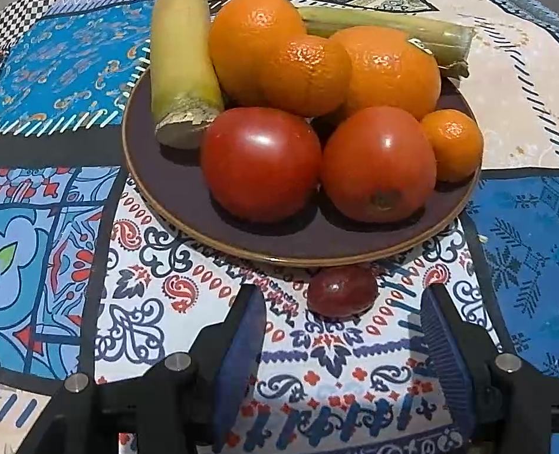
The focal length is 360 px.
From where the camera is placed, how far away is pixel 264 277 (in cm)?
14.1

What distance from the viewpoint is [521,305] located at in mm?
137

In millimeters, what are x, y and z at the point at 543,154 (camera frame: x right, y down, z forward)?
(168, -45, 184)

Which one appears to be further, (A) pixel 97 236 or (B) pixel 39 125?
(B) pixel 39 125

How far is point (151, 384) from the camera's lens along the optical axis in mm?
74

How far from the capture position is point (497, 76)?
0.215m

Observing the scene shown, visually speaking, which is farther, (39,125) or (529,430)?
(39,125)

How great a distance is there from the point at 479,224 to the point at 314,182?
0.089 meters

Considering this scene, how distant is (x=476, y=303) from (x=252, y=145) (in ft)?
0.378

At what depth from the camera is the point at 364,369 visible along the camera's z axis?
0.394ft

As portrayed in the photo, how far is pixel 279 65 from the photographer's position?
0.129m

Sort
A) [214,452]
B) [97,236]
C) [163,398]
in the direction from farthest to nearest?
[97,236] → [214,452] → [163,398]

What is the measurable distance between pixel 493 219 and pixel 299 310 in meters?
0.109

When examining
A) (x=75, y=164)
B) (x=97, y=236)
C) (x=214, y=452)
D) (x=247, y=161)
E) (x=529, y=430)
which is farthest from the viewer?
(x=75, y=164)

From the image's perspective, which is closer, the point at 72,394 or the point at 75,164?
the point at 72,394

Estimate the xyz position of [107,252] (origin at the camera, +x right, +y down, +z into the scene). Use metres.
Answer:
(-0.076, 0.012, 0.146)

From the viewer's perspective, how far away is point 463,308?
139 mm

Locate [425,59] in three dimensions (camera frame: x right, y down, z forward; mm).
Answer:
(67, -79, 147)

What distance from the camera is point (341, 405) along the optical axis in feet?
0.361

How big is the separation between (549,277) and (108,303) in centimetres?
20.2

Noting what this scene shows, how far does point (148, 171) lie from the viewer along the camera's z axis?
0.504 feet

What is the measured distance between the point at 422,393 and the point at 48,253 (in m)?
0.166

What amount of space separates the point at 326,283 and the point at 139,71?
0.187 m
